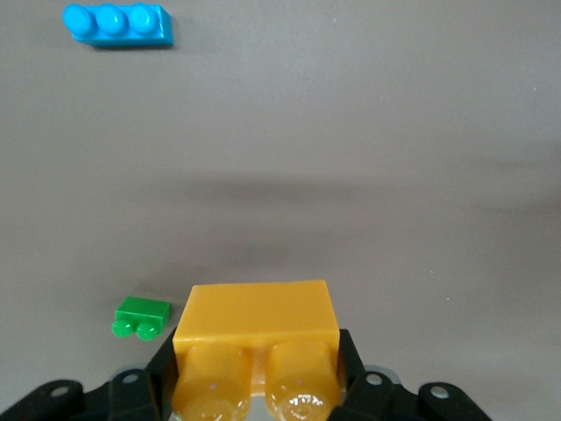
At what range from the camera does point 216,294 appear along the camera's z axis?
152mm

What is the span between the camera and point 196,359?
0.12 meters

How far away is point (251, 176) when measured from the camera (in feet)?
1.46

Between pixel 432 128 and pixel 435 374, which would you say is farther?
pixel 435 374

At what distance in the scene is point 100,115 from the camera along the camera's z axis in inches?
16.23

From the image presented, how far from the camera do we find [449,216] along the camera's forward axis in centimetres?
47.2

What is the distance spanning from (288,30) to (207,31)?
0.09 metres

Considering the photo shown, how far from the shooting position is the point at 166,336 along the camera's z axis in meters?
0.51

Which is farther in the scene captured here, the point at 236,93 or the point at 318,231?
the point at 318,231

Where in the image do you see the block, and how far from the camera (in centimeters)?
(256, 343), 12.7 centimeters

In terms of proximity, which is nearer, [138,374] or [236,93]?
[138,374]

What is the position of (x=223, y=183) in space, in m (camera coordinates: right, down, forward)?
(-0.079, -0.040, 0.445)

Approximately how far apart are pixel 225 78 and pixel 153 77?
0.280 ft

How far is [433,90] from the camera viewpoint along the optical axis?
1.383 ft

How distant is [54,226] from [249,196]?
264 mm

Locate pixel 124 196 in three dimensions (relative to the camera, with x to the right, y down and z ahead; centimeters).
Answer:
(-20.8, -2.4, 44.3)

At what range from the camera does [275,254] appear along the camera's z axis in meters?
0.48

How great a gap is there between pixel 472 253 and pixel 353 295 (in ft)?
0.60
